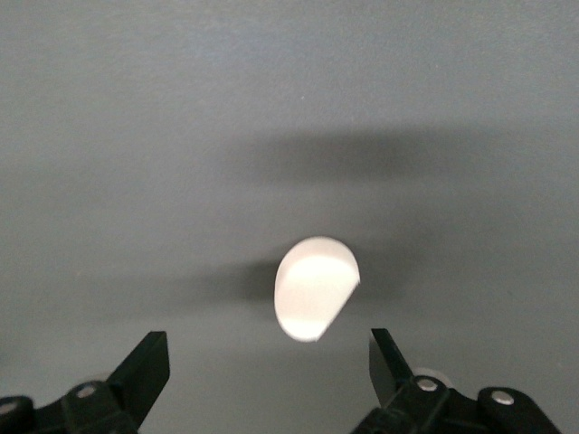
Tell me the distance from the viewpoint to the spot seen at (315,288).
=> 21.3 centimetres
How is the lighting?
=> Dim, with soft shadows
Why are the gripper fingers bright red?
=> The gripper fingers are black, not bright red.
The spot at (285,216) or the spot at (524,352): which one is nearer the camera?
=> the spot at (285,216)
Find the distance between the spot at (122,103) and the camera.
=> 20.8 centimetres
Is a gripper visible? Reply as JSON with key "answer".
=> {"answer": "yes"}
Camera distance of the spot at (519,270)?
=> 24.4 centimetres
